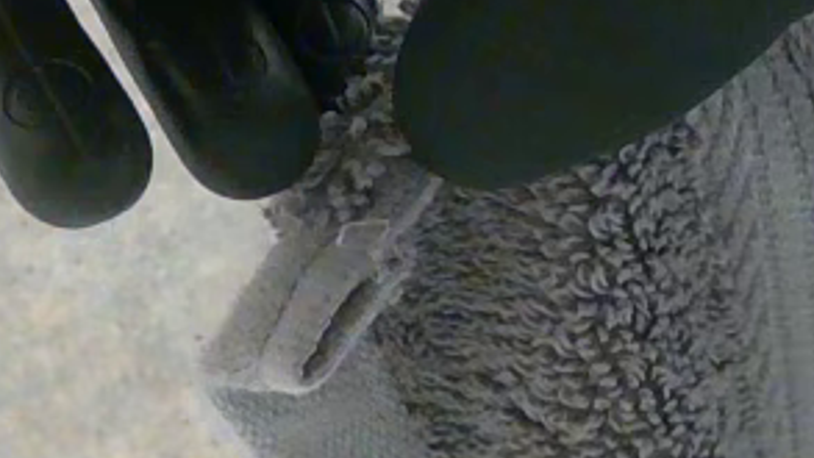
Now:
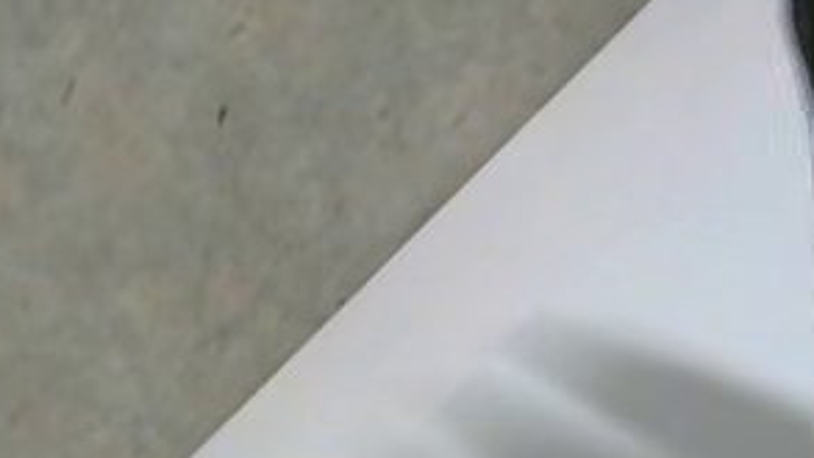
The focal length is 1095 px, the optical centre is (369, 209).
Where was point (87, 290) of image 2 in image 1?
out of view
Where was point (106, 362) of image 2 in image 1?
out of view
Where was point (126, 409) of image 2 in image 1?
out of view
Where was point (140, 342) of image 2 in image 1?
out of view
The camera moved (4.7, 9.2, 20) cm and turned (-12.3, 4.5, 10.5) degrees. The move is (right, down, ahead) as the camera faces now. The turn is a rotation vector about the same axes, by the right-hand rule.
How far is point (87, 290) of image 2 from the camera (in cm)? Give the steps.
In image 1: out of view, so can't triangulate
Estimated depth ≈ 47.4 cm
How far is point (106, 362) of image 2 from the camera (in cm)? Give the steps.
In image 1: out of view, so can't triangulate
Estimated depth ≈ 47.9 cm
